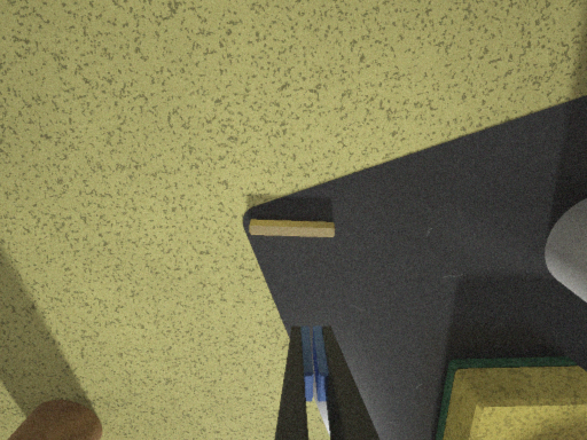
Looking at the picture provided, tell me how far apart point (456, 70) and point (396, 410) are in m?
0.19

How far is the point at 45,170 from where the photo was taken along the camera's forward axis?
0.14m

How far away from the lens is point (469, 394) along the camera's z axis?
0.491 ft

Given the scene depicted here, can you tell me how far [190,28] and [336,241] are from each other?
0.11 meters

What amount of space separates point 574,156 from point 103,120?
0.700 ft

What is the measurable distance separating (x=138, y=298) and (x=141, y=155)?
0.08 metres

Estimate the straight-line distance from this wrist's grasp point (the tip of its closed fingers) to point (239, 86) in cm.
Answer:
10.5

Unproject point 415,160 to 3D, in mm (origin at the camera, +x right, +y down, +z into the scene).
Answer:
(56, -27, 135)

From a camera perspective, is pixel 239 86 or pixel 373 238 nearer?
pixel 239 86

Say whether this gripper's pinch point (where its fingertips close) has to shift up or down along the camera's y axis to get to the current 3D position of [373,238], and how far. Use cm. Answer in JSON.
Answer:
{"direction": "up", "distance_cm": 2.0}

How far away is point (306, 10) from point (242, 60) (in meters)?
0.03

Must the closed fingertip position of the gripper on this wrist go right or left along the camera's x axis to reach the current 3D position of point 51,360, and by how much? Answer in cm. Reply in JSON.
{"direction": "left", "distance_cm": 14.3}

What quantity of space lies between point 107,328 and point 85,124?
10.8 cm

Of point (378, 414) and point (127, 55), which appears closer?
point (127, 55)

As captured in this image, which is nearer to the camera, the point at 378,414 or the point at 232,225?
the point at 232,225

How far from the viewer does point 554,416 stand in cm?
14.4

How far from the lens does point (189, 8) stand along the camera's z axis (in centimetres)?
11.7

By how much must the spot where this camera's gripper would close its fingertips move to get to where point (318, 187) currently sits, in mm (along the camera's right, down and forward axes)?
(7, -45, 65)

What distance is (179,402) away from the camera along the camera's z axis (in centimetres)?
17.9

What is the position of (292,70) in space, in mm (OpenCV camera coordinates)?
(0, -63, 124)

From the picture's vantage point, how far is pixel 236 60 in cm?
12.3

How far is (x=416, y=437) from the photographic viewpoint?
188 mm

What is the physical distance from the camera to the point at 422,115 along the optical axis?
0.425ft

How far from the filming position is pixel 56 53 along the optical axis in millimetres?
121

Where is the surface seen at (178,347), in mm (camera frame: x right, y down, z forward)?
(-65, 72, 167)
